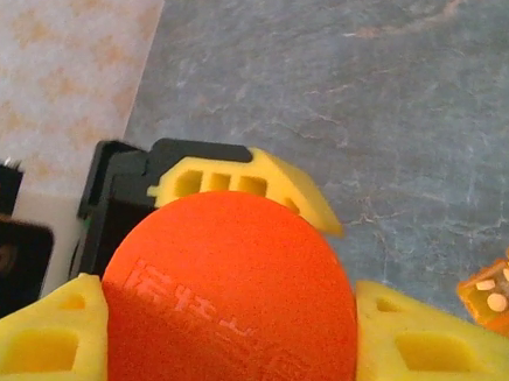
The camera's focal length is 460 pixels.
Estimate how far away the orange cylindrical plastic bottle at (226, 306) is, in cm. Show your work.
True size ≈ 4.3 cm
Endpoints: (109, 306), (354, 306)
Size in the image = 354 - 109 = 245 px
Depth = focal length · true size / size in the image = 460 · 4.3 / 245 = 8.1 cm
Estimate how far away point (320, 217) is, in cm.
14.6
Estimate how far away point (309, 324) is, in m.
0.077
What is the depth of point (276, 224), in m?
0.083
